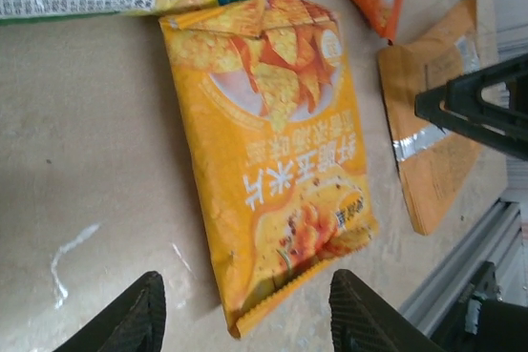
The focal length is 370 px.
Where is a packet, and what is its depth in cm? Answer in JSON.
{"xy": [275, 153], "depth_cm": 17.4}
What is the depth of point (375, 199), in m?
0.27
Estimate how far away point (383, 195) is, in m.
0.28
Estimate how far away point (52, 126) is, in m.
0.12
